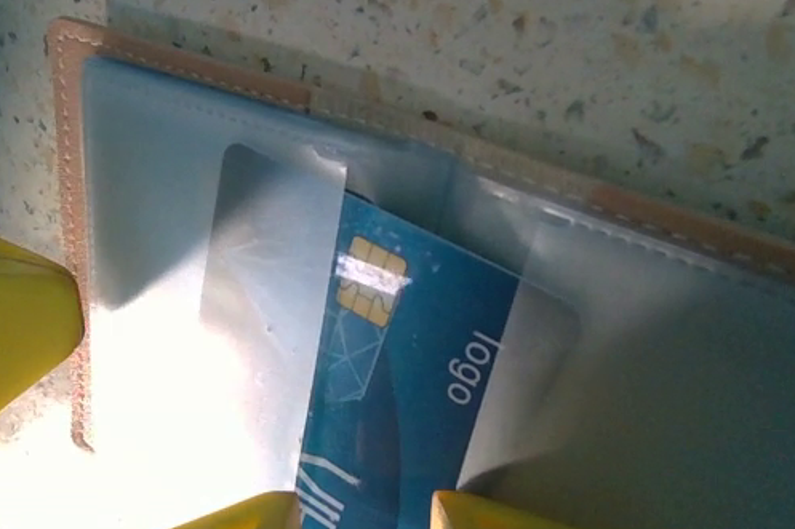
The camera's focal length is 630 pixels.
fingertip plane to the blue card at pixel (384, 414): 0.007 m
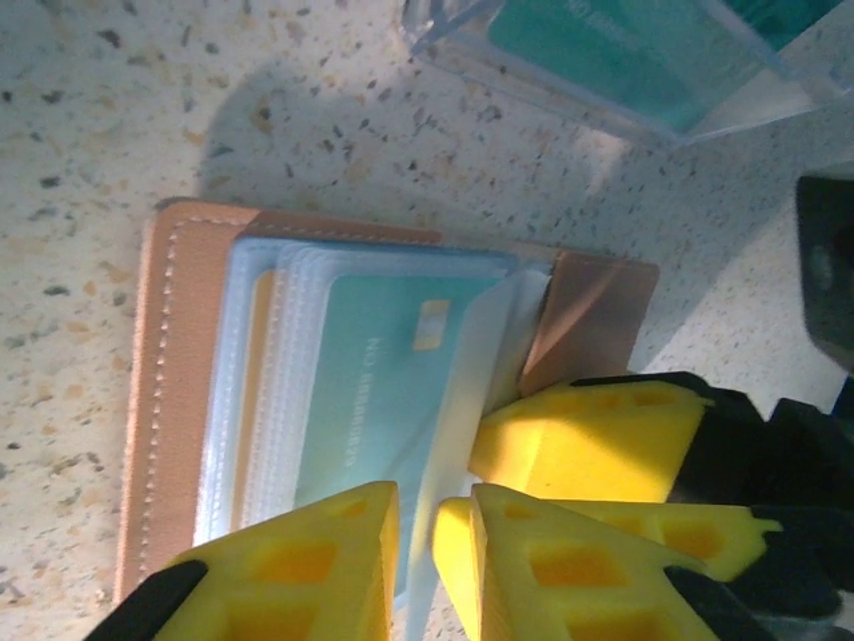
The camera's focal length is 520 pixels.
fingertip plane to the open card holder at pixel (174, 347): 0.008 m
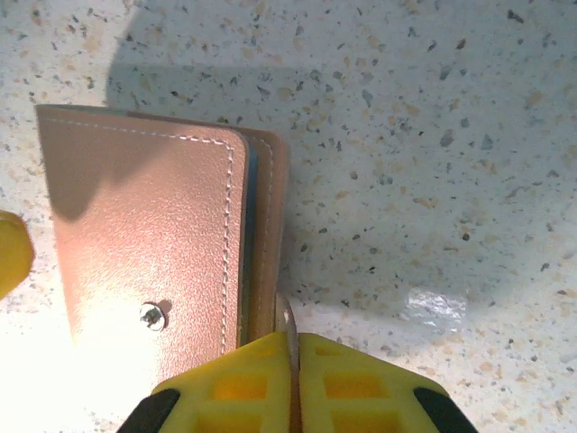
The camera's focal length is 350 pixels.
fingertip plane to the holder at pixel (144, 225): 0.009 m
